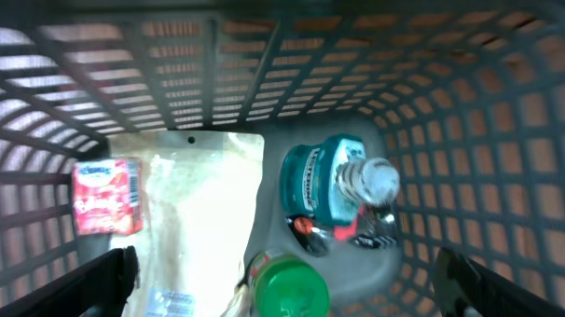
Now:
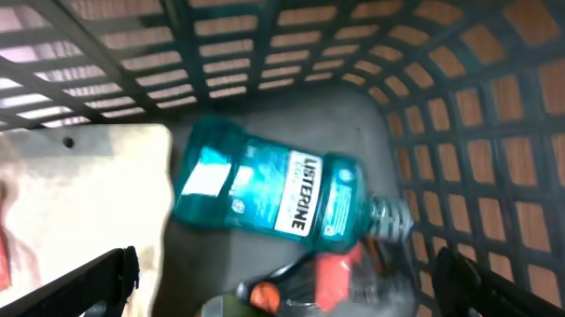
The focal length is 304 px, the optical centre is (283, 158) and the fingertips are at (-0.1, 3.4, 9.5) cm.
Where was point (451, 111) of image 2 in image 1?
[426, 133]
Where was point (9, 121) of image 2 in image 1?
[166, 123]
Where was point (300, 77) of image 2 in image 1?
[333, 107]
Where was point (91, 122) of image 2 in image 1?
[203, 127]
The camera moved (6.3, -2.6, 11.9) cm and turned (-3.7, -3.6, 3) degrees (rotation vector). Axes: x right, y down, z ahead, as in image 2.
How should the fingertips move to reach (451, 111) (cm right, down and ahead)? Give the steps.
Match in image 1: (426, 133)
Lens distortion: small
Without the rotation = (426, 133) rotated by (3.7, 3.6, -3) degrees = (449, 104)
Disparity in y = 104 - 111 = -7 px, too small to triangulate
Estimated depth: about 18.9 cm
Right of the camera: about 10.6 cm
Down from the camera: about -3.0 cm
Offset = (right, down, depth) - fingertips = (10.6, -3.0, 18.9) - (-0.1, 3.4, 9.5) = (10.7, -6.4, 9.4) cm
Between the fingers? no
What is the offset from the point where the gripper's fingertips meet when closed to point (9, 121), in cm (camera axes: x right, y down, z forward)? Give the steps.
Match in image 1: (166, 123)
Lens distortion: small
Without the rotation = (166, 123) rotated by (3.7, 3.6, -3) degrees = (184, 110)
Disparity in x = 184 - 9 = 175 px
Pixels from centre = 184 - 283 = -99 px
Depth = (focal length * move right - pixels from centre * move ahead) / disparity = (304 * 6.3 - (-99) * 11.9) / 175 = (1915.2 - (-1178.1)) / 175 = 3093.3 / 175 = 17.7 cm
Right of the camera: about -16.2 cm
Down from the camera: about -2.2 cm
Offset = (right, down, depth) - fingertips = (-16.2, -2.2, 17.7) - (-0.1, 3.4, 9.5) = (-16.1, -5.6, 8.2) cm
Between the fingers? no
